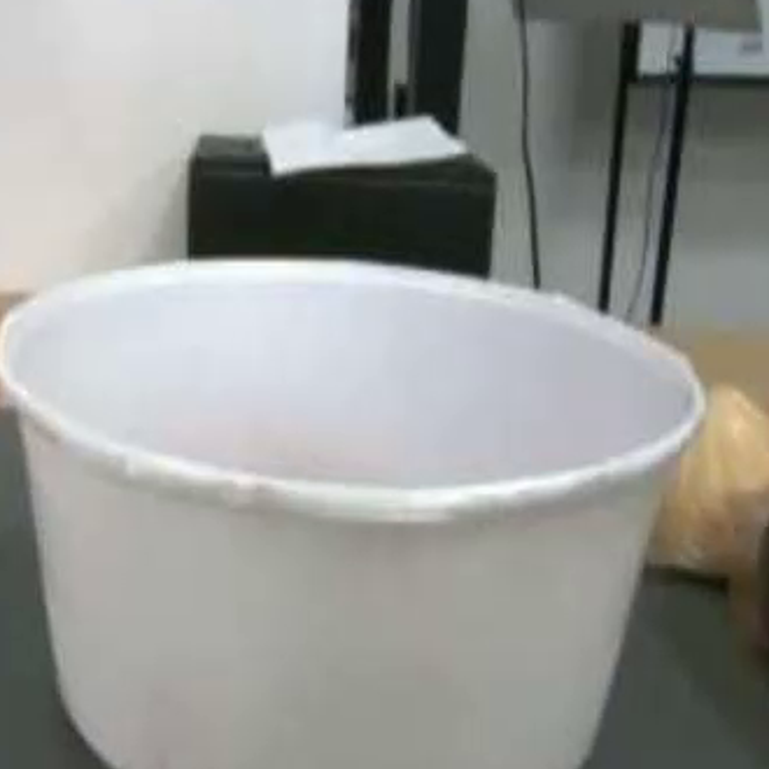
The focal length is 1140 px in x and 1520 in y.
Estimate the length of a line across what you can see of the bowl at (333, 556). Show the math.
Physical span ≈ 17.7 cm
Edges: (38, 556), (644, 556)
Apparent span = 644 − 38 = 606 px
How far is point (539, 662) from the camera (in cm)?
31.5
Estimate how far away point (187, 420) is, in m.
0.464
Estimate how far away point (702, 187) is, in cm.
297.3
